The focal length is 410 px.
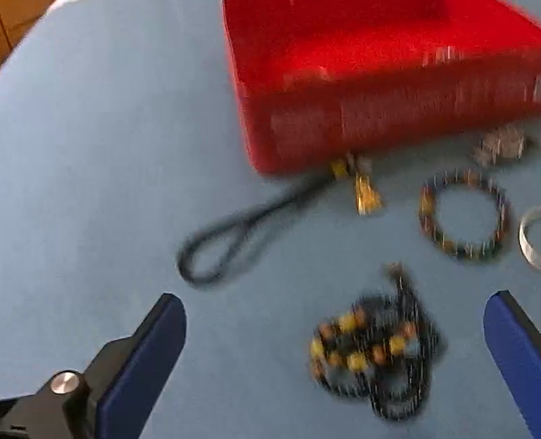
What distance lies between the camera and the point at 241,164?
294 millimetres

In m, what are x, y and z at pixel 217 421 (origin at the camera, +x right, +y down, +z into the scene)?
(-0.027, 0.095, 0.175)

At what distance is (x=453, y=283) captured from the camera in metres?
0.200

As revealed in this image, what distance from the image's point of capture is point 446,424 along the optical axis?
154 mm

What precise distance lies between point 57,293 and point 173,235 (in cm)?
8.9

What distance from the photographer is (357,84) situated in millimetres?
235

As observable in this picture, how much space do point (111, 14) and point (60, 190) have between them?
18.88 inches

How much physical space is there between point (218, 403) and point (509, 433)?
134mm

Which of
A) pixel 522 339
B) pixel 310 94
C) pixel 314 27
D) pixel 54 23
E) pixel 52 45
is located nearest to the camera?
pixel 522 339

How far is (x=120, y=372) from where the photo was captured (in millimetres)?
82

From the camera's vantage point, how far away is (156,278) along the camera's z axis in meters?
0.237

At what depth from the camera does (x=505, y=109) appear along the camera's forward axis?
26.4 centimetres

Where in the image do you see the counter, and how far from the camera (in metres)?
(80, 196), 0.302 metres

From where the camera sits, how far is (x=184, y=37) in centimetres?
47.9

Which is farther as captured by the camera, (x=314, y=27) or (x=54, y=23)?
(x=54, y=23)

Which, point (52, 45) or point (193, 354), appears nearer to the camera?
point (193, 354)

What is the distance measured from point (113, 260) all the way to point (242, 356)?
0.112 meters

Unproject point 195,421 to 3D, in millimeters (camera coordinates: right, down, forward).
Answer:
(-38, 96, 176)
